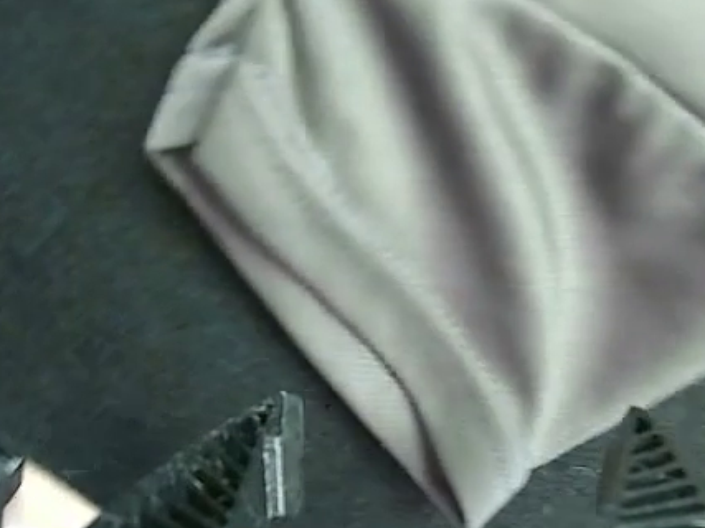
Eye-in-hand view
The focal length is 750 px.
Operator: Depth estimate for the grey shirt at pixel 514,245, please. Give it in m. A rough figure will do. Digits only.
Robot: 0.17
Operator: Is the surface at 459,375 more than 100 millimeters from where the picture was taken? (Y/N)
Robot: Y
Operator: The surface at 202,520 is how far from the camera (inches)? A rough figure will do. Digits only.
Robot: 4
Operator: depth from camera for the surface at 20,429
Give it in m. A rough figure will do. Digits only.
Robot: 0.18
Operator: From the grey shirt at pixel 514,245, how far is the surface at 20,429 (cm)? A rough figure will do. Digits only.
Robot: 13
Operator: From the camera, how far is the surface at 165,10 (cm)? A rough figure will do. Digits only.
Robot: 15
